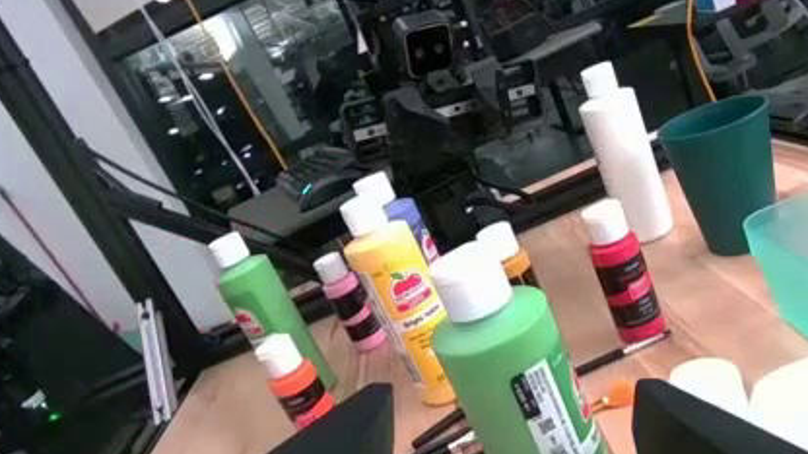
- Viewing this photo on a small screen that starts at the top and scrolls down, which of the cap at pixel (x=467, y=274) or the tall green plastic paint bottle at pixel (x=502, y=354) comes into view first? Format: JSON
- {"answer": "the cap"}
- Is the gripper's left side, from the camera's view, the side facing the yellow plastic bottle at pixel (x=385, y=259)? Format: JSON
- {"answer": "yes"}
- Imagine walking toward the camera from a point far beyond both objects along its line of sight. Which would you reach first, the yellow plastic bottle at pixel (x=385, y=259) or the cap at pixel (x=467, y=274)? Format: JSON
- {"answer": "the yellow plastic bottle"}
